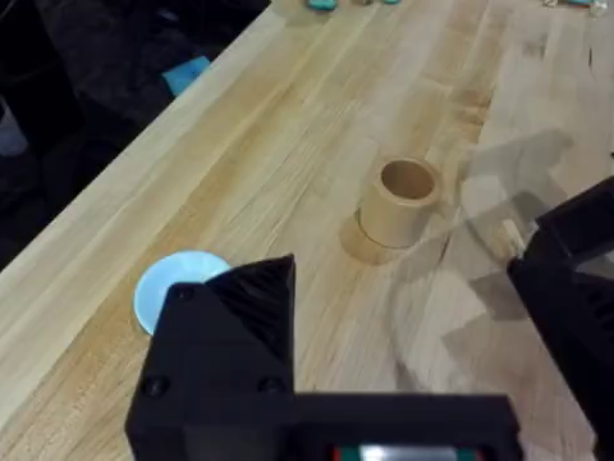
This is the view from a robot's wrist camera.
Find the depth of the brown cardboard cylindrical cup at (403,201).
368 mm
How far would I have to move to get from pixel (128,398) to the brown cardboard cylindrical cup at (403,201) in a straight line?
247 mm
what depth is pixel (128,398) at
316 mm
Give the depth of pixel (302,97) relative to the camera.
525 mm
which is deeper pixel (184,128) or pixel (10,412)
pixel (184,128)
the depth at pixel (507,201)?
456 mm
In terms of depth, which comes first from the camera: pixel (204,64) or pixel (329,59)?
pixel (329,59)
